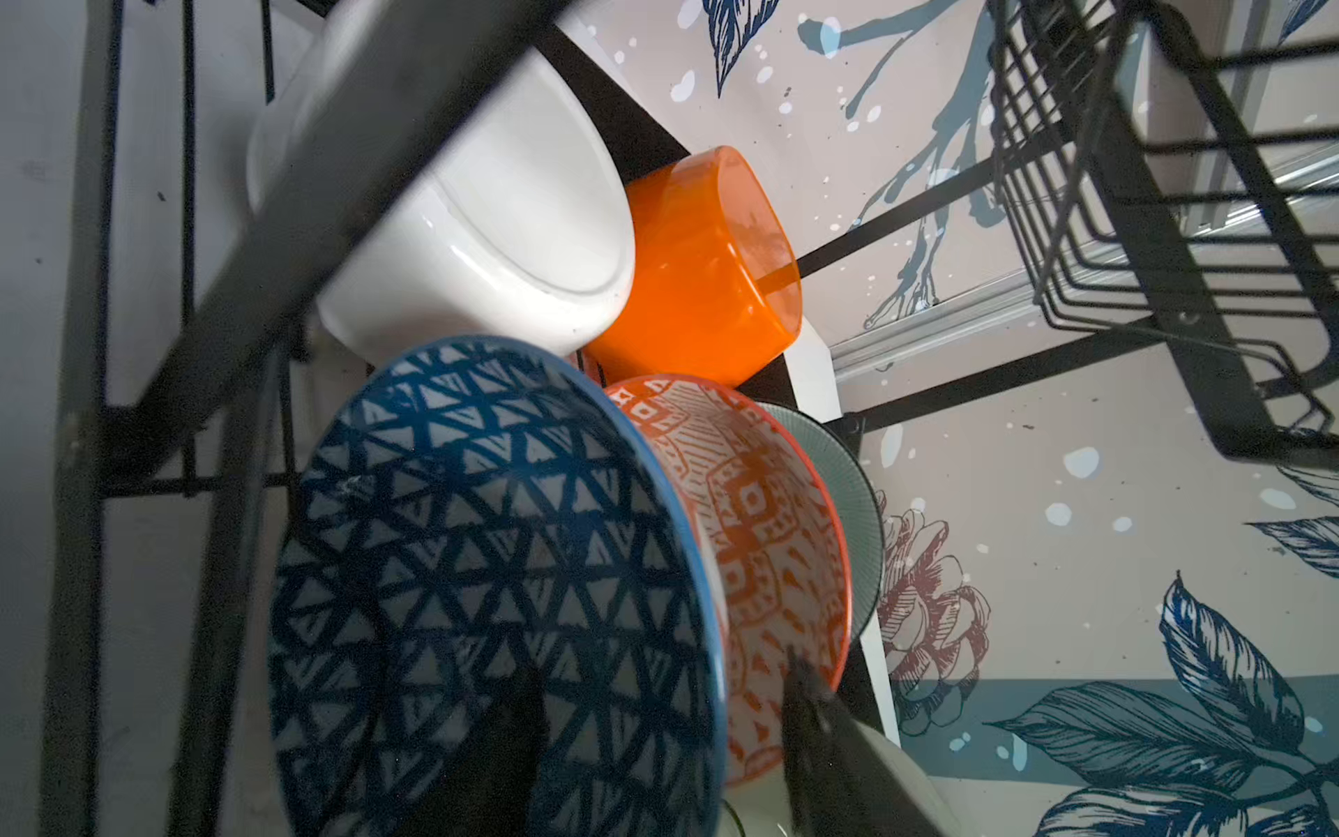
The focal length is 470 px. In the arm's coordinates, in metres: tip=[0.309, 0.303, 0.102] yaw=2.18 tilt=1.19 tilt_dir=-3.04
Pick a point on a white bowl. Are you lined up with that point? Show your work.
White bowl: at (499, 248)
Where the gripper would land if it went straight down: (423, 679)
Gap right in the image ≈ -0.039 m (as if seen from straight overhead; perspective puts the point's pixel right of the landing spot)
Gap up in the image ≈ 0.093 m
Image right, in the arm's axes = (cos(yaw), sin(yaw)) = (cos(2.18), sin(2.18)) = (-0.572, 0.820)
Image up, in the arm's axes = (-sin(yaw), cos(yaw)) = (-0.820, -0.572)
Move = gap right · image right + gap up · image up = -0.039 · (-0.572, 0.820) + 0.093 · (-0.820, -0.572) = (-0.054, -0.085) m
New position = tip + move = (0.309, 0.303) + (-0.054, -0.085) = (0.255, 0.218) m
Distance to move = √((-0.054)² + (-0.085)²) = 0.101 m
Lined up (within 0.02 m)? 0.101 ≥ 0.02, so no
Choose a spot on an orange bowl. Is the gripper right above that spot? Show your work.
Orange bowl: at (713, 309)
Where the gripper would land if it went straight down: (423, 679)
Gap right in the image ≈ 0.055 m
Gap up in the image ≈ 0.130 m
Image right, in the arm's axes = (cos(yaw), sin(yaw)) = (cos(2.18), sin(2.18)) = (-0.572, 0.820)
Image up, in the arm's axes = (-sin(yaw), cos(yaw)) = (-0.820, -0.572)
Move = gap right · image right + gap up · image up = 0.055 · (-0.572, 0.820) + 0.130 · (-0.820, -0.572) = (-0.138, -0.029) m
New position = tip + move = (0.309, 0.303) + (-0.138, -0.029) = (0.171, 0.274) m
Distance to move = √((-0.138)² + (-0.029)²) = 0.141 m
Lined up (within 0.02 m)? 0.141 ≥ 0.02, so no
